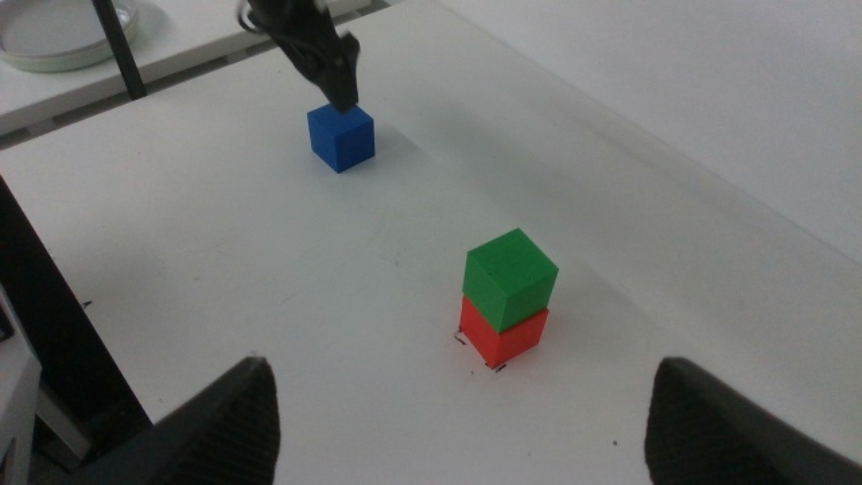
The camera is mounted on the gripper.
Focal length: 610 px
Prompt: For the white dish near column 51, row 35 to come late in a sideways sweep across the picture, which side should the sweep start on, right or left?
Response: right

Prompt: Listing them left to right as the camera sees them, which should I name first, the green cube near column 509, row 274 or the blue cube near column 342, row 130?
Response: the blue cube

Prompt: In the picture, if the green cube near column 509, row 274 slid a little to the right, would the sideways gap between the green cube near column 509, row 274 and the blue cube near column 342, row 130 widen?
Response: yes

